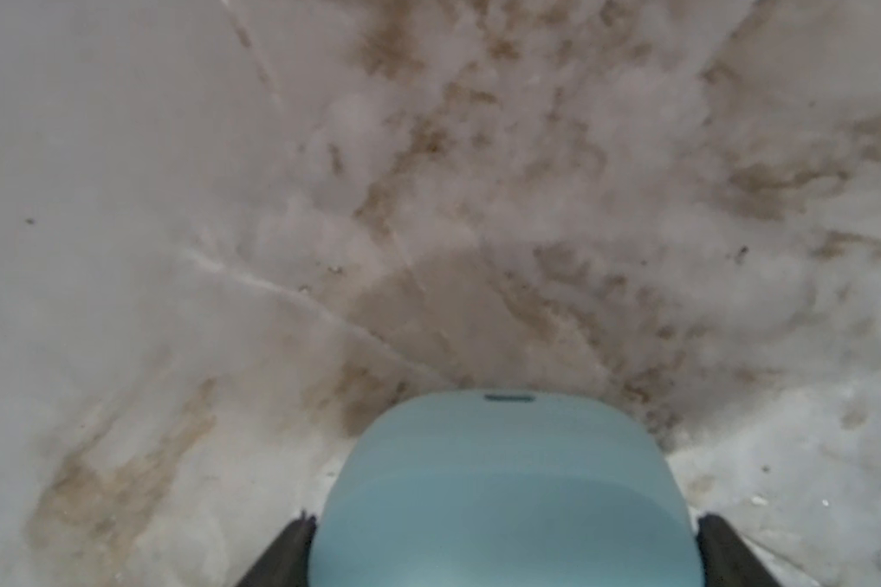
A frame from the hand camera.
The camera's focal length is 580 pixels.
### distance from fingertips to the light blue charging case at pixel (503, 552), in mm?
Approximately 14 millimetres

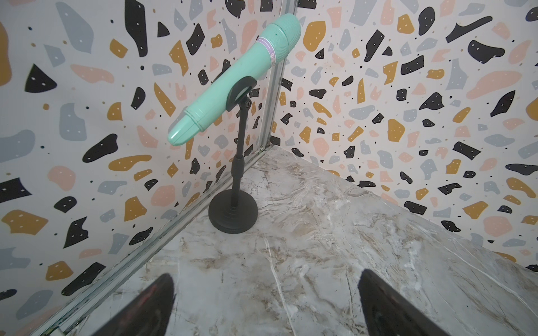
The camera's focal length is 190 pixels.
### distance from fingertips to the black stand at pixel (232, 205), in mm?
Approximately 340 millimetres

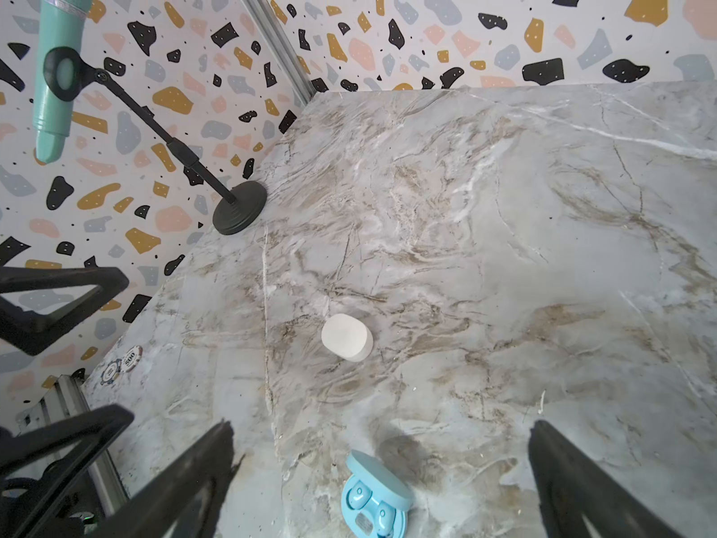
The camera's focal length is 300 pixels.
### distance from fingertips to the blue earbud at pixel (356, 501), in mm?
Approximately 201 millimetres

